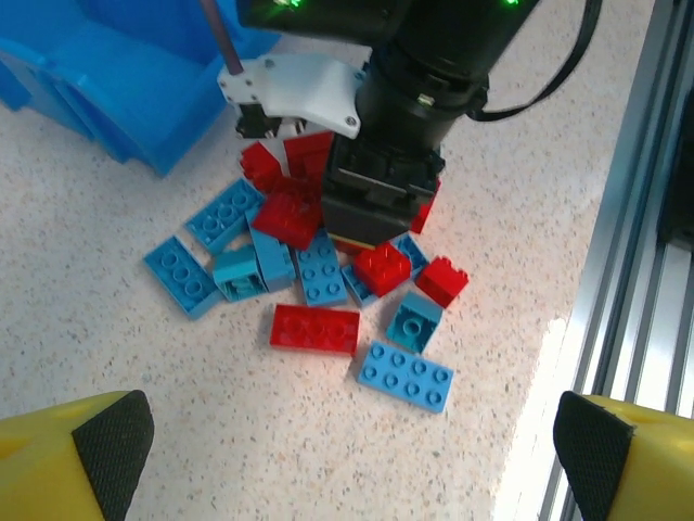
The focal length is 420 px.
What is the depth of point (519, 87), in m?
0.437
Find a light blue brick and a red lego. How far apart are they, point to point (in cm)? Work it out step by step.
Light blue brick: at (218, 223), depth ≈ 34.9 cm
Red lego: at (329, 331), depth ≈ 31.2 cm
Difference in the image plane ≈ 12.5 cm
Depth difference = 34.9 - 31.2 = 3.7 cm
Straight-line distance = √(difference in the image plane² + depth difference²) = √(12.5² + 3.7²) = 13.0 cm
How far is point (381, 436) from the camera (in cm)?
30.5
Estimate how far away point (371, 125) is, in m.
0.226
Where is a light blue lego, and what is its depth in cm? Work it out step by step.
Pixel: (398, 373)
Edges: (364, 360), (448, 393)
Size in the image = √((448 - 364)² + (393 - 360)²) = 90 px
Real size ≈ 6.4 cm
Distance = focal length · real size / size in the image = 420 · 6.4 / 90 = 29.9 cm
